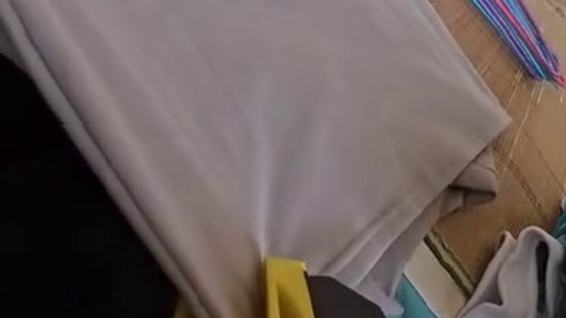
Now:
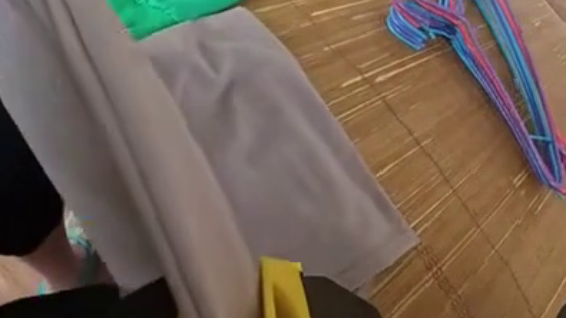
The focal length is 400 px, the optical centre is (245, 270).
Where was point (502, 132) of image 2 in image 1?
[496, 37]
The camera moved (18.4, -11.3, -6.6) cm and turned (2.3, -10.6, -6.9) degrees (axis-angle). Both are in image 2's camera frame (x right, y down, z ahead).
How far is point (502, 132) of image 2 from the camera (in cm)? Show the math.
In image 1: (496, 37)
Lens distortion: too large to triangulate
Depth ≈ 56.1 cm
